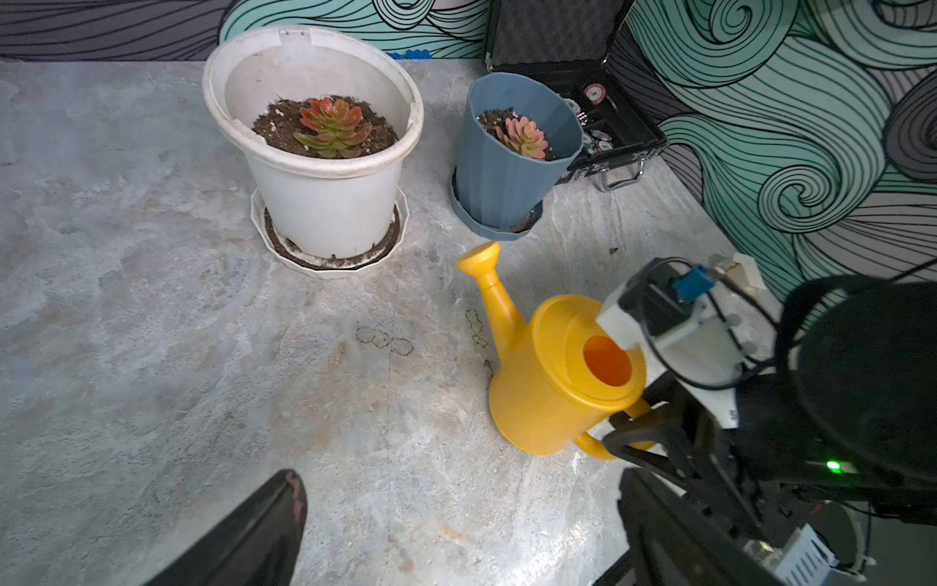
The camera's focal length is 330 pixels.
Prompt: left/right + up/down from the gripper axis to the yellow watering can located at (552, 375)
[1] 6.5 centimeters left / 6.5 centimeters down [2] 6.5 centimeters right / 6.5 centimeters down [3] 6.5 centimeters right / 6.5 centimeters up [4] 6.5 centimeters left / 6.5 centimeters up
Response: [2]

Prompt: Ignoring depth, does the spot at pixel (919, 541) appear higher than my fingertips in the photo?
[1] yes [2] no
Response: [2]

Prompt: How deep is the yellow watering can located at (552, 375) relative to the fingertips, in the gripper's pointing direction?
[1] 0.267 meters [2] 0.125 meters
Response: [2]

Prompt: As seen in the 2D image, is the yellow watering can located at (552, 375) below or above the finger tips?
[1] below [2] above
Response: [2]

